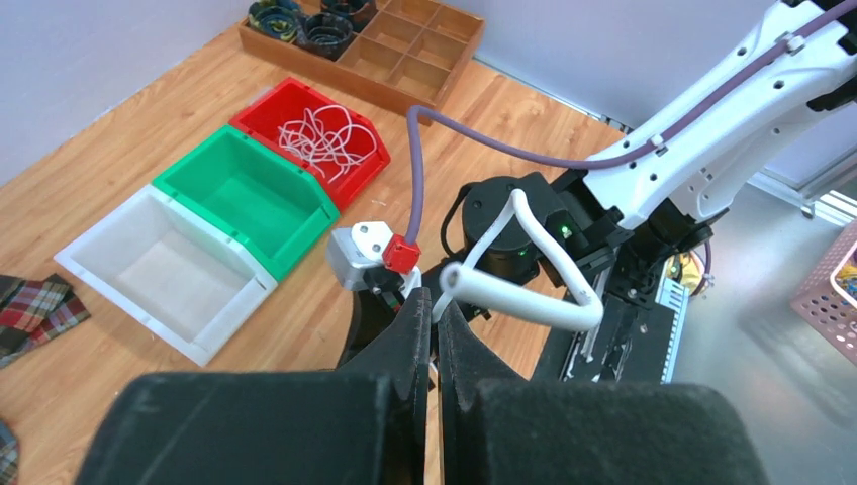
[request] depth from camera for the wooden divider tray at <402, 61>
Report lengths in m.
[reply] 0.727 m
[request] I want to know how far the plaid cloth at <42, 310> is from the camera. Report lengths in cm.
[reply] 47.6 cm
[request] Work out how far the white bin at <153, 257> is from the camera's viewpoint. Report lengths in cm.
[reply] 53.5 cm
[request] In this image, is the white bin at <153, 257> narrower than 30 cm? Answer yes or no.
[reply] yes
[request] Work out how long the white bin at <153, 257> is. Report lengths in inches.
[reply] 7.4 in
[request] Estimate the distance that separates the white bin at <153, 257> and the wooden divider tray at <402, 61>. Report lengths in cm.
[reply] 47.8 cm
